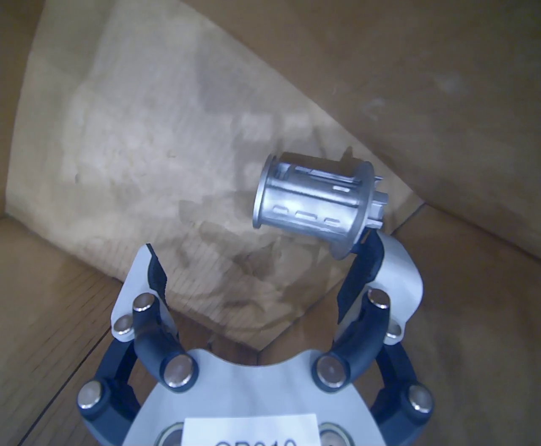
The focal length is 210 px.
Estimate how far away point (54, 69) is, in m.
0.126
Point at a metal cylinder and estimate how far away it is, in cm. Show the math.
Location: (314, 204)
Edge pixels: (261, 172), (382, 218)
Span in pixels = sqrt((382 - 261)**2 + (218 - 172)**2) = 129 px
True span ~ 7.2 cm
Distance = focal length * true span / span in pixels = 210 * 7.2 / 129 = 11.7 cm
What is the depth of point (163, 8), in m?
0.109
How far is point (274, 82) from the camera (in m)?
0.122
